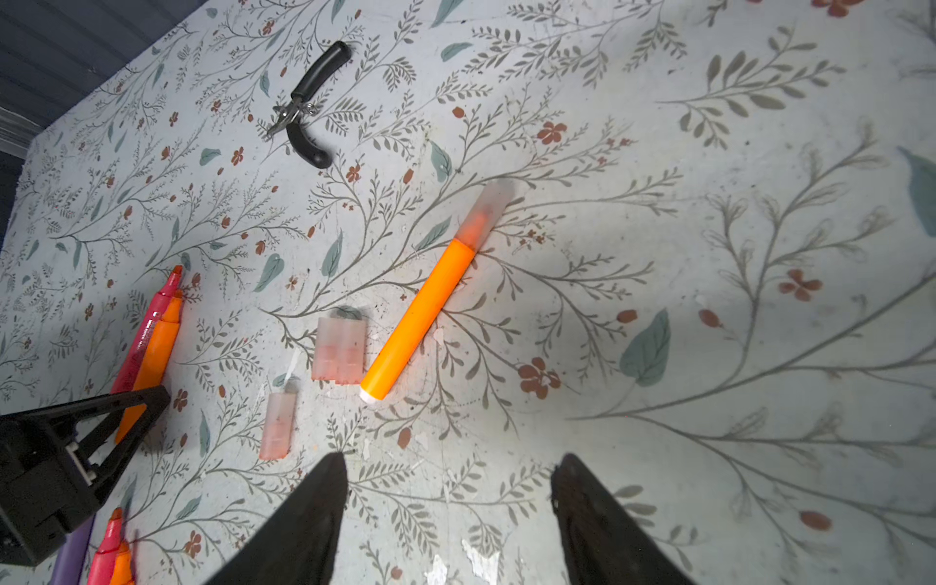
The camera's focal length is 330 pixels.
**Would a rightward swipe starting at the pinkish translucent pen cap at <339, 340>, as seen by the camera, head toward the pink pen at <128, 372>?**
No

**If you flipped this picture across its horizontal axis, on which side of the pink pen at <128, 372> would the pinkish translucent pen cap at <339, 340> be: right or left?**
Right

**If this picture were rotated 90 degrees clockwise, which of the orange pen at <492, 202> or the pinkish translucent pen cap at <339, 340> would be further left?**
The pinkish translucent pen cap

